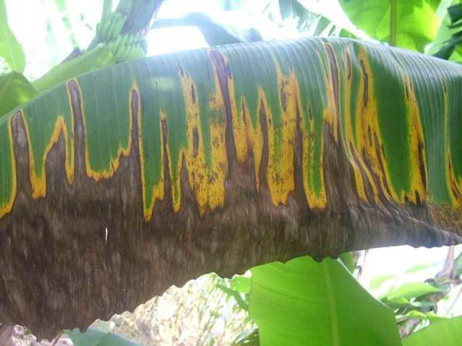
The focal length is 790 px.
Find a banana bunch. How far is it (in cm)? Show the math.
Pixel: (127, 47)
Edge pixels: (111, 51), (145, 43)
Span in the image = sqrt((145 - 111)^2 + (51 - 43)^2) = 35 px
Real span: about 18.8 cm
Distance from the camera = focal length * real span / span in the image = 790 * 18.8 / 35 = 424.3 cm
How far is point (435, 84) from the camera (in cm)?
356.4
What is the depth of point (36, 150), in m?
3.03
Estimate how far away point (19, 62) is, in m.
5.26
